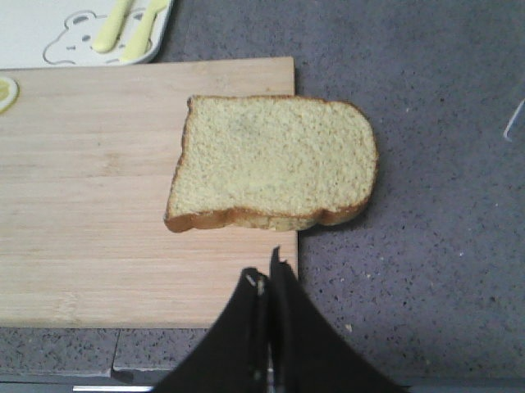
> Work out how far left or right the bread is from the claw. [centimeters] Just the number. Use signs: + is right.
+1.1
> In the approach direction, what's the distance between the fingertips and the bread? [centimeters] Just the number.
16.9
